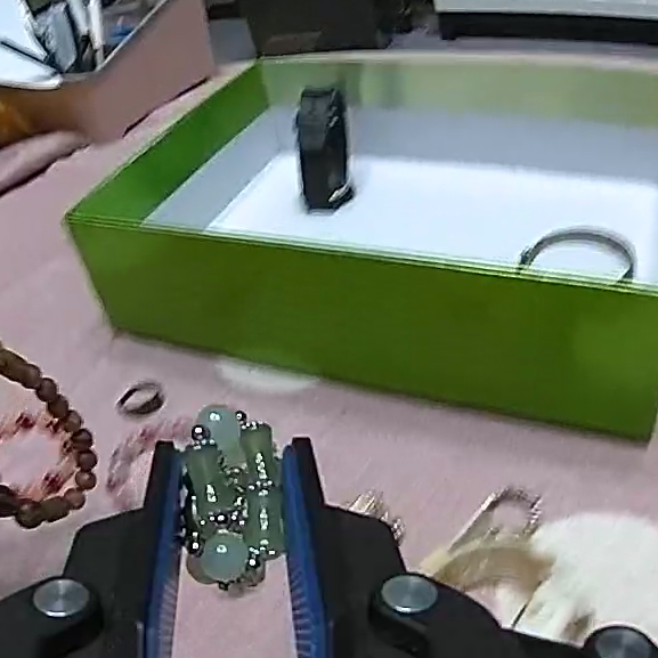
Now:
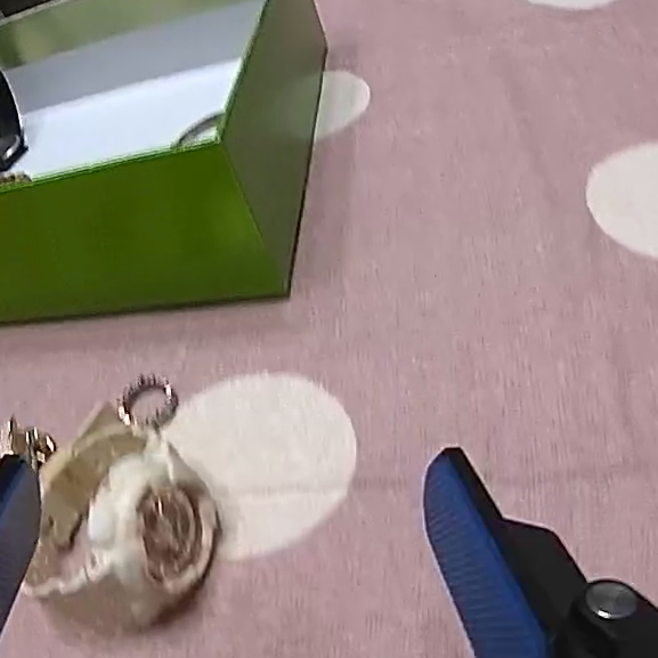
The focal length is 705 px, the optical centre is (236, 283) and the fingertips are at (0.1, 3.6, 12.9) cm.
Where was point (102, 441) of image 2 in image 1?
[484, 550]
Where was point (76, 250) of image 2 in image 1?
[441, 334]
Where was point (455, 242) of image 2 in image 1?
out of view
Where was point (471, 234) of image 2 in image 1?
out of view
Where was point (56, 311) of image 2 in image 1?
[399, 385]
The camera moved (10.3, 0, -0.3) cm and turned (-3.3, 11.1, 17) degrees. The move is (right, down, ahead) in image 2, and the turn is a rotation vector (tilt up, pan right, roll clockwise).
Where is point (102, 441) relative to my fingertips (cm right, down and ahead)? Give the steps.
In image 1: (484, 550)
Lens distortion: too large to triangulate
Estimated depth ≈ 22.6 cm
Right of the camera ≈ -4.4 cm
Down from the camera ≈ 5.2 cm
Offset = (right, down, depth) − fingertips = (-4.4, 5.2, 22.6) − (0.1, 3.6, 12.9) = (-4.5, 1.6, 9.7) cm
Between the fingers? no
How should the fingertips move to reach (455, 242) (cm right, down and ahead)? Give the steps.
In image 1: out of view, so can't triangulate
Estimated depth ≈ 25.9 cm
Right of the camera ≈ 8.4 cm
Down from the camera ≈ -1.6 cm
Offset = (right, down, depth) − fingertips = (8.4, -1.6, 25.9) − (0.1, 3.6, 12.9) = (8.3, -5.2, 13.0) cm
Between the fingers? no
